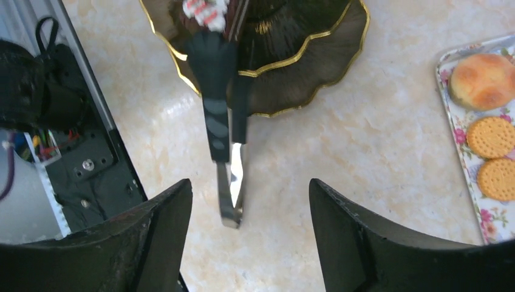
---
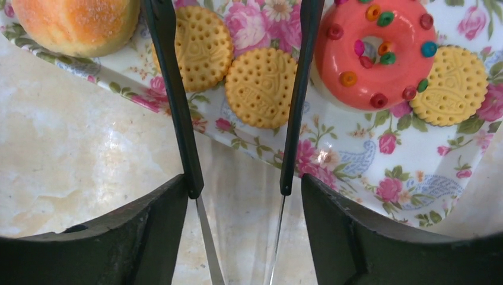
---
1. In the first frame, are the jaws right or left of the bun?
Left
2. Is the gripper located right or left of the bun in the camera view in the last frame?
Right
